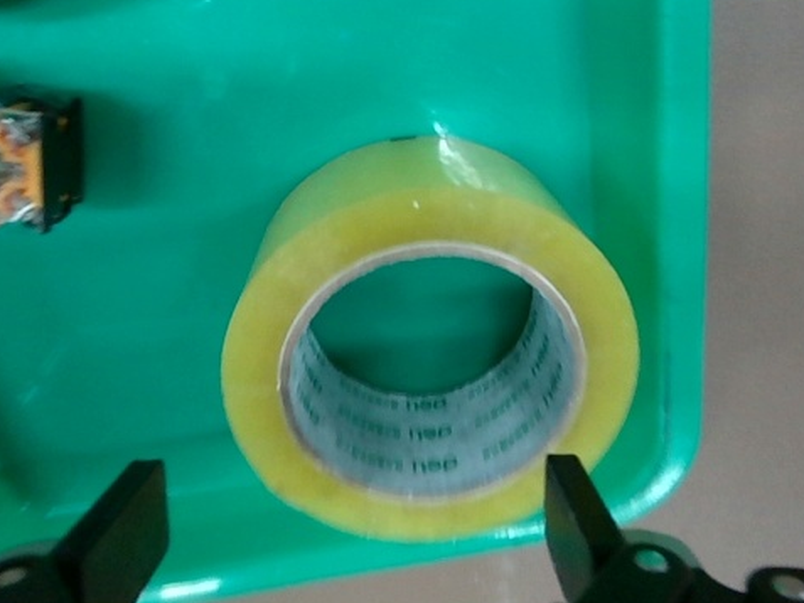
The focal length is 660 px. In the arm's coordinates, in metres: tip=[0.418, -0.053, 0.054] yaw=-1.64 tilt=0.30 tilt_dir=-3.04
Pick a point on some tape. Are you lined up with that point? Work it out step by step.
Tape: pixel (378, 462)
Spot straight below the gripper: (358, 338)
Offset right in the image ≈ 0.006 m
Offset up in the image ≈ -0.025 m
Image right, in the arm's axes = (cos(yaw), sin(yaw)) = (cos(-1.64), sin(-1.64)) = (-0.069, -0.998)
Image up, in the arm's axes = (-sin(yaw), cos(yaw)) = (0.998, -0.069)
Move = offset right × image right + offset up × image up = 0.006 × (-0.069, -0.998) + (-0.025) × (0.998, -0.069) = (-0.025, -0.004) m
Goal = tip + move = (0.418, -0.053) + (-0.025, -0.004) = (0.393, -0.057) m
Distance to move = √((-0.025)² + (-0.004)²) = 0.025 m
Lined up (within 0.02 m)? 0.025 ≥ 0.02, so no
